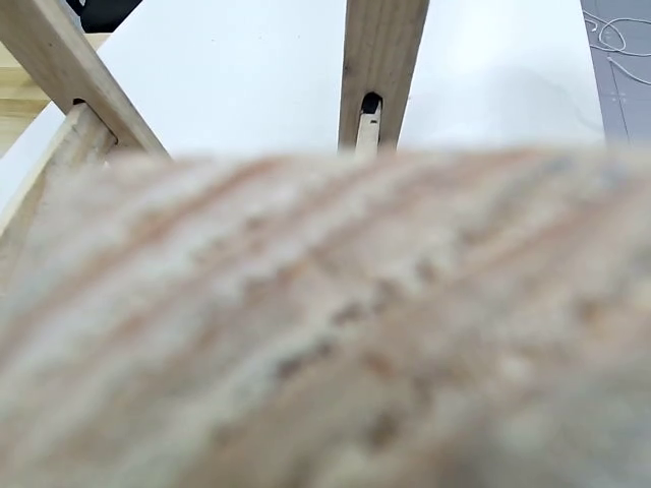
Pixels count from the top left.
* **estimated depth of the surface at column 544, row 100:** 35.3 cm
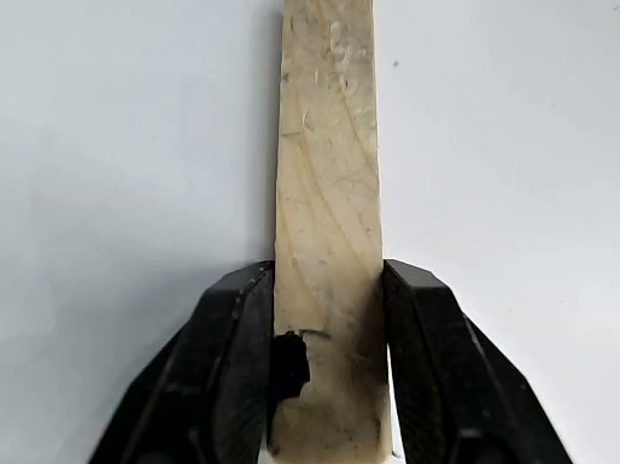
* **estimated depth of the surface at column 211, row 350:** 6.0 cm
